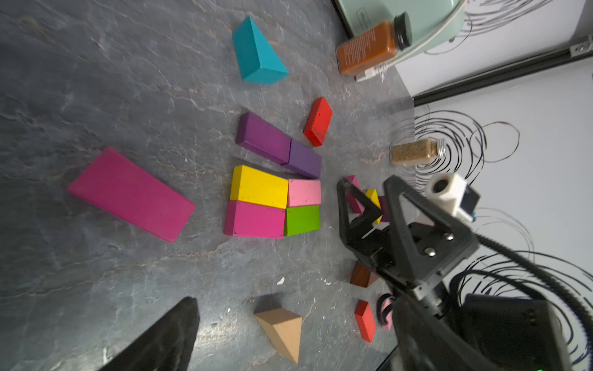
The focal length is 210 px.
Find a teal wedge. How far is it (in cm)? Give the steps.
Pixel: (256, 52)
Edge pixels: (238, 66), (269, 44)
Span in pixels = sqrt((269 - 238)^2 + (66 - 44)^2) = 38 px
True span ≈ 3.5 cm
Depth = focal length * true span / span in pixels = 210 * 3.5 / 38 = 19.3 cm
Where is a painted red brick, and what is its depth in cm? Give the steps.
Pixel: (318, 121)
Edge pixels: (311, 143), (326, 99)
Span in pixels = sqrt((326 - 311)^2 + (143 - 99)^2) = 46 px
True span ≈ 6.5 cm
Depth = focal length * true span / span in pixels = 210 * 6.5 / 46 = 29.7 cm
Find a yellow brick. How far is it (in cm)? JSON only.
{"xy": [258, 186], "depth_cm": 19.7}
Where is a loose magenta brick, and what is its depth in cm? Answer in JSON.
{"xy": [130, 193], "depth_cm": 12.4}
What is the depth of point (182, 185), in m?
0.16
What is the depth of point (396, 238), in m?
0.17
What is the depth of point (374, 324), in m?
0.37
